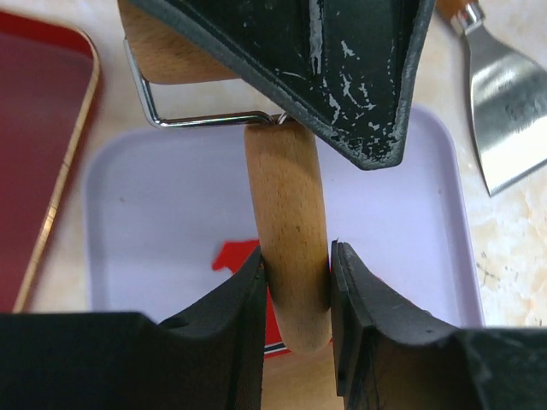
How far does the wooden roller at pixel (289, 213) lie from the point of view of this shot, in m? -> 0.117 m.
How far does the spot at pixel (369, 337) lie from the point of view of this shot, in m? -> 0.070 m.
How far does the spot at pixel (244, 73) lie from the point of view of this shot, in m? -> 0.080 m.
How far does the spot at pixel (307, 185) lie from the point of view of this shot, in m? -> 0.116 m.
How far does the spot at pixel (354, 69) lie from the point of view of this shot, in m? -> 0.084 m.
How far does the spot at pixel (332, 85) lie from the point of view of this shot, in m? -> 0.086 m.
